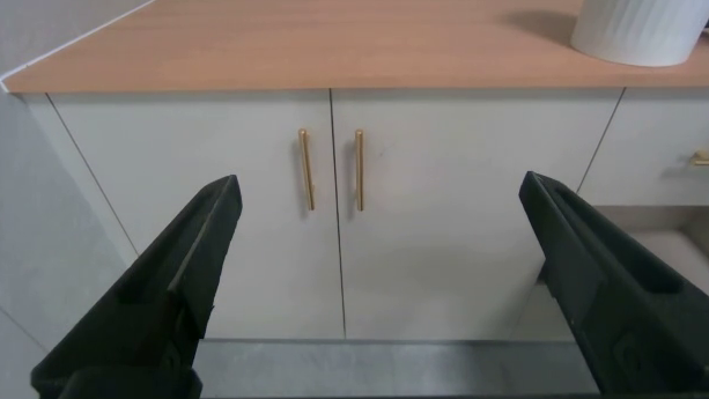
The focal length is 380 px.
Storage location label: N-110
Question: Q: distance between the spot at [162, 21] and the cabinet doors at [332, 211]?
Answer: 0.527 m

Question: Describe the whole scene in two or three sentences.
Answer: A white cabinet with a light wood-coloured top stands on a grey floor, with a pair of closed doors in the middle and an open section at the lower right. A white ribbed container sits on top at the right. Two dark gripper fingers reach into the view from the lower left and right.

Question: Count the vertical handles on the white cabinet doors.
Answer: Two vertical handles.

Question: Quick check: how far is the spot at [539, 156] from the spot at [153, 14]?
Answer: 0.812 m

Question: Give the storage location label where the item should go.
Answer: The item should go to storage location N-110.

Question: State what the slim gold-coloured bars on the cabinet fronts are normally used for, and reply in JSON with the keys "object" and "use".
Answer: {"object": "cabinet handle", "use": "pulling a door or drawer open and pushing it closed"}

